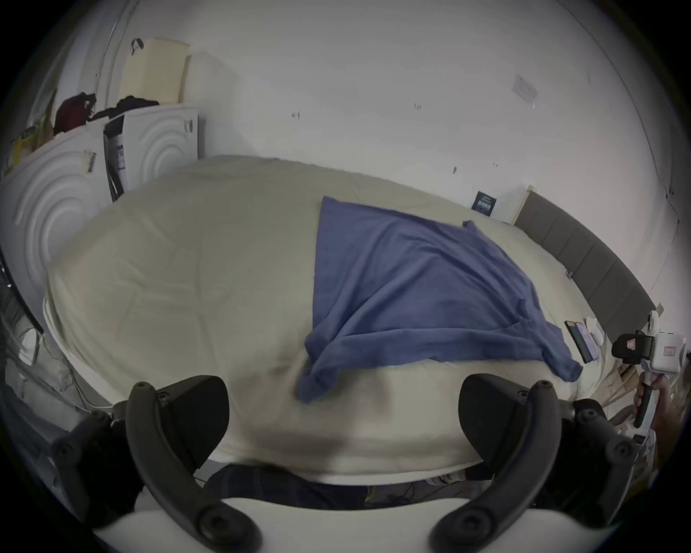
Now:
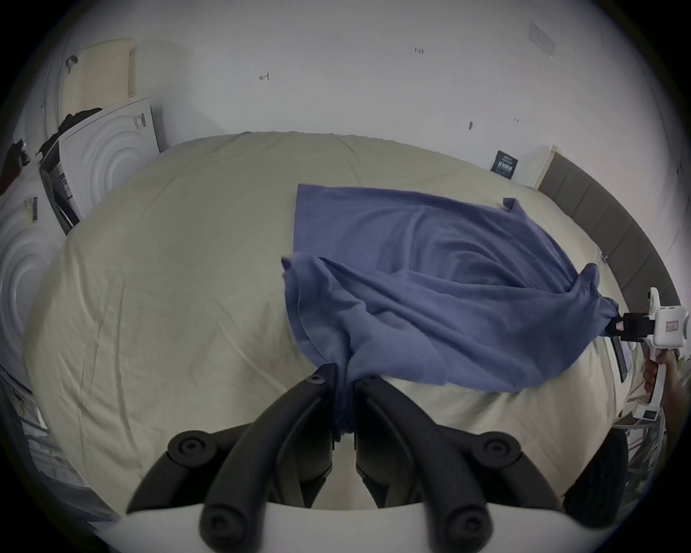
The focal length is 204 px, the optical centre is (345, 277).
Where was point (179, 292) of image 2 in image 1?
[244, 238]
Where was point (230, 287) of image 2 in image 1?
[273, 239]
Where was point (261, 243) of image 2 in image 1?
[289, 225]
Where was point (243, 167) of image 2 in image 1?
[278, 186]
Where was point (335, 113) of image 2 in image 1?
[345, 154]
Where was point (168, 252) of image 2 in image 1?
[236, 221]
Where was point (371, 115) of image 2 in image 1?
[373, 158]
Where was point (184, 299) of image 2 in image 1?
[247, 240]
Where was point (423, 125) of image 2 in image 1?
[413, 169]
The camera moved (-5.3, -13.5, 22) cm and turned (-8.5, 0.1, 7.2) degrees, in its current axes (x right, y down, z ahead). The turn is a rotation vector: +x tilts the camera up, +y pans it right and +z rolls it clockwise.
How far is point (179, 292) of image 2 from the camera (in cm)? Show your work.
Match in image 1: (244, 238)
Lens distortion: too large to triangulate
Estimated depth: about 17.6 cm
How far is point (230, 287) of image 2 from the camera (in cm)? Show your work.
Match in image 1: (273, 239)
Lens distortion: too large to triangulate
Estimated depth: about 19.0 cm
